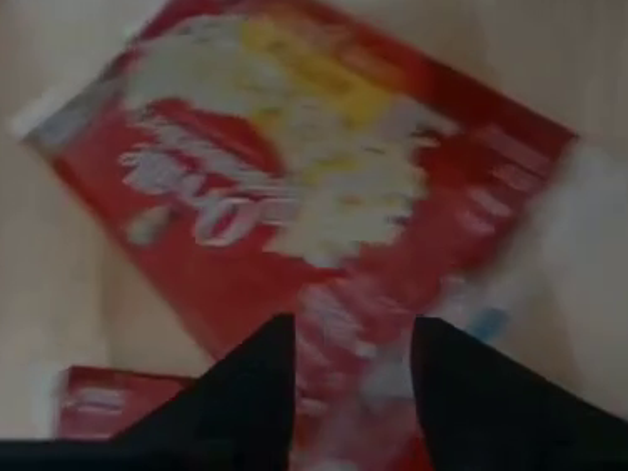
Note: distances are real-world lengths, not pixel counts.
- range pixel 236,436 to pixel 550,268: 11.4 centimetres.
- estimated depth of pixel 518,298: 14.7 centimetres.
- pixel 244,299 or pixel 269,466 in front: Pixel 269,466.
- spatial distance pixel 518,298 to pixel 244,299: 8.1 centimetres.
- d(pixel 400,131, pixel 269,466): 12.3 centimetres.
